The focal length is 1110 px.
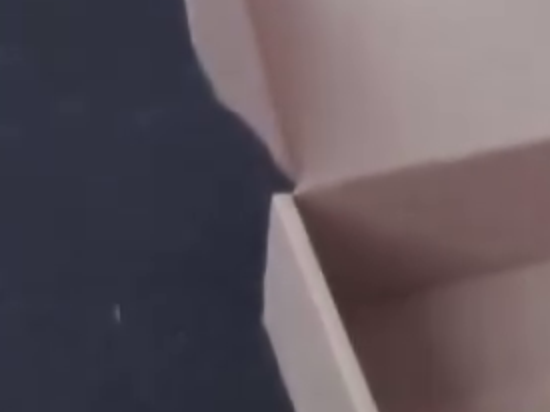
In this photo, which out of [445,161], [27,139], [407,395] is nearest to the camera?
[445,161]

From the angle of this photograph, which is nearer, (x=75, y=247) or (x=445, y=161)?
(x=445, y=161)

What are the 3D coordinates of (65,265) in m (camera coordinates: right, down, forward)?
(-0.086, 0.024, 0.447)

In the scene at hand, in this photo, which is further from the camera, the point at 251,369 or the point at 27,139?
the point at 27,139

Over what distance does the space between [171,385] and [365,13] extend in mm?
158

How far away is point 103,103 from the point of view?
50.0cm

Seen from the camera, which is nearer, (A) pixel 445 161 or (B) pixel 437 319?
(A) pixel 445 161

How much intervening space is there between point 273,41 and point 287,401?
0.450 feet

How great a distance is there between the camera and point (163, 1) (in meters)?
0.541

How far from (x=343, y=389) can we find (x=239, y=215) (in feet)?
0.485

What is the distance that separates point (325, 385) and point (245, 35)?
0.116 metres

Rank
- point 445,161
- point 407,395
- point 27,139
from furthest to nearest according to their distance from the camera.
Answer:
point 27,139
point 407,395
point 445,161

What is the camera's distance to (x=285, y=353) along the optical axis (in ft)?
1.359

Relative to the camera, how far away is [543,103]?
0.390m

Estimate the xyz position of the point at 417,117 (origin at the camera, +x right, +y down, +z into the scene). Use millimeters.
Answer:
(49, -31, 380)

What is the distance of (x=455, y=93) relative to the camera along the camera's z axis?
0.386m

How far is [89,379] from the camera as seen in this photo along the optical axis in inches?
16.44

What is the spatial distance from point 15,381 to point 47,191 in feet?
0.300

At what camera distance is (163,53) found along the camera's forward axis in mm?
520

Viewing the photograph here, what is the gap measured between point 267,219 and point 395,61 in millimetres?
108

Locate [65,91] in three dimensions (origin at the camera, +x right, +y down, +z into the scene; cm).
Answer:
(-9.8, -5.3, 50.2)

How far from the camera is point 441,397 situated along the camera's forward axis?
1.387 feet

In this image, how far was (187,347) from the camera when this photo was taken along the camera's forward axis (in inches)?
16.90
